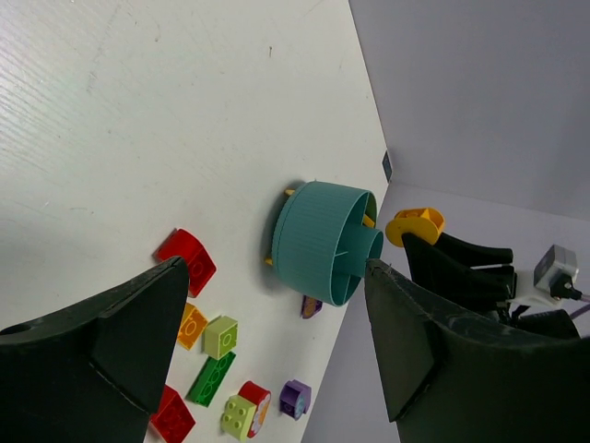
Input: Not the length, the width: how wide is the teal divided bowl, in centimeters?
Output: roughly 13.7 centimetres
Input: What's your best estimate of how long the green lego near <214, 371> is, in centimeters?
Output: About 5.1 centimetres.
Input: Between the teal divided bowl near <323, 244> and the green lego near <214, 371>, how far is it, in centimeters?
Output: About 18.5 centimetres.
